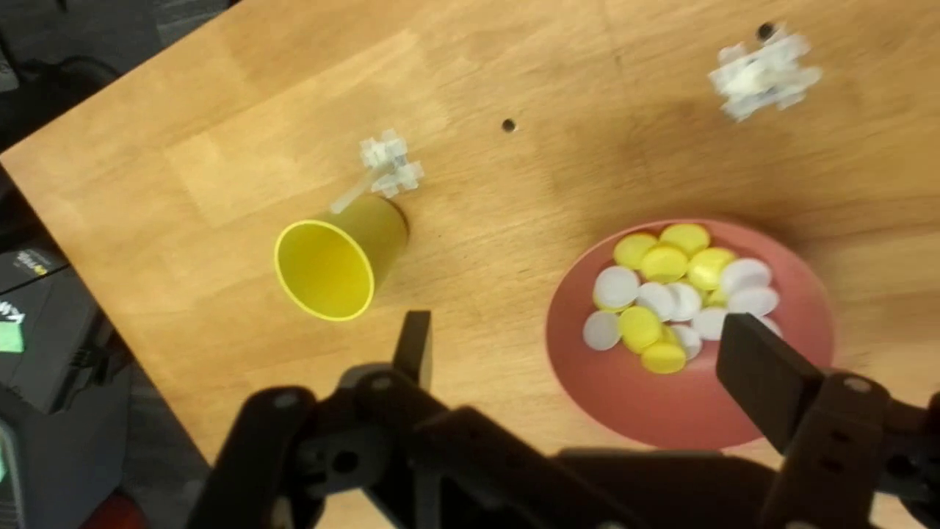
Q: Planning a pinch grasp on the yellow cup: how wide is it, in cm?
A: That'd be about 9.8 cm.
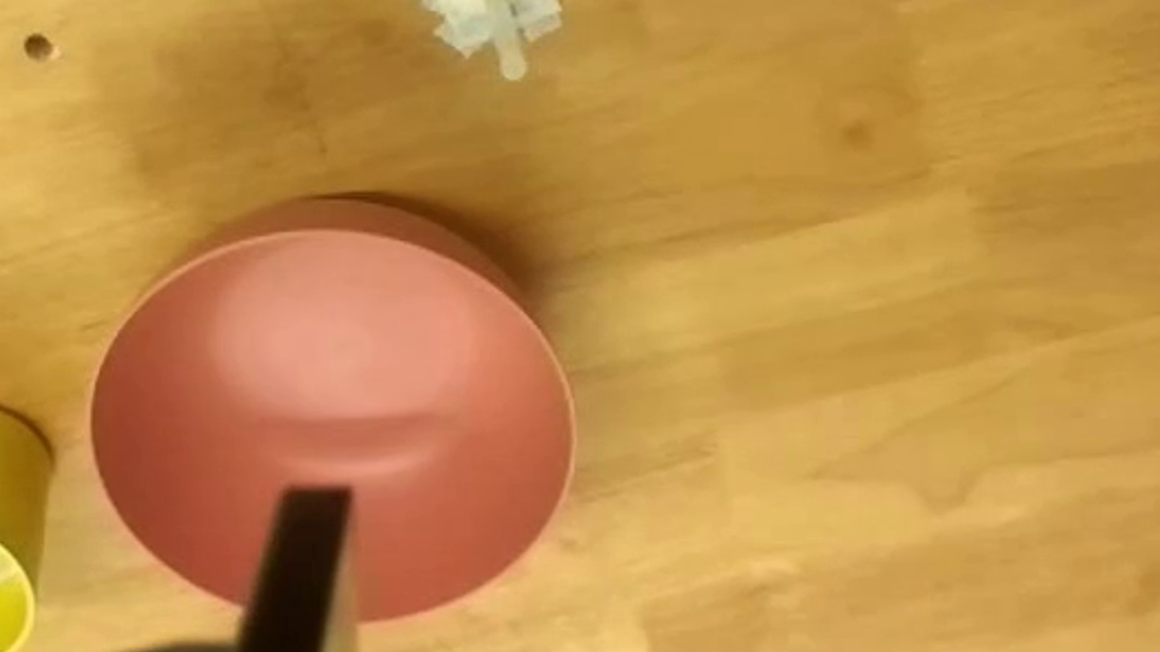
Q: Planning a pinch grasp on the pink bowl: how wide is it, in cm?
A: That'd be about 16.4 cm.
